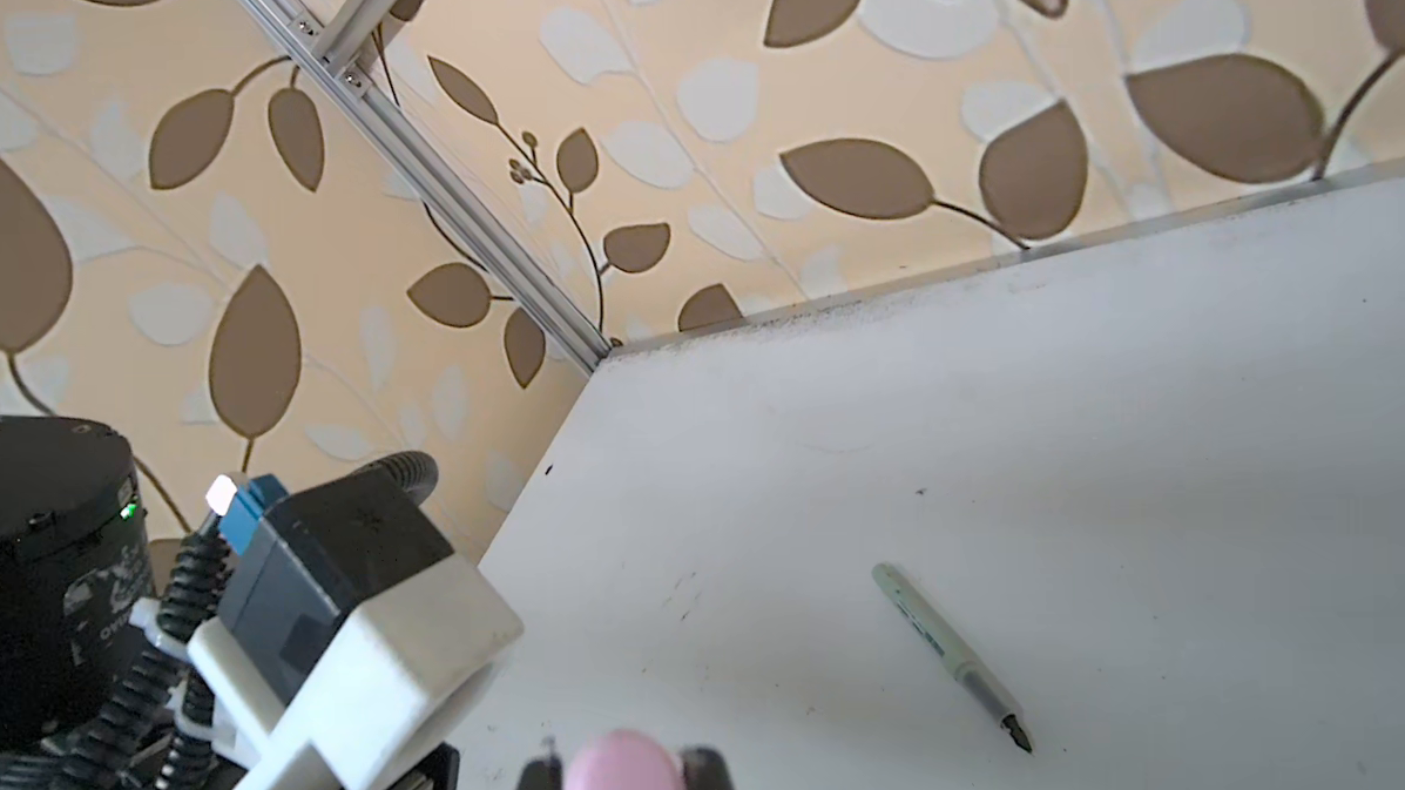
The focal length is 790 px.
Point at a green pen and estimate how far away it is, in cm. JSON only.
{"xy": [964, 662], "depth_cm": 36.8}
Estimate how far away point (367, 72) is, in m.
0.789
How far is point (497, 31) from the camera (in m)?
0.658
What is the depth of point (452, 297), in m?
0.913
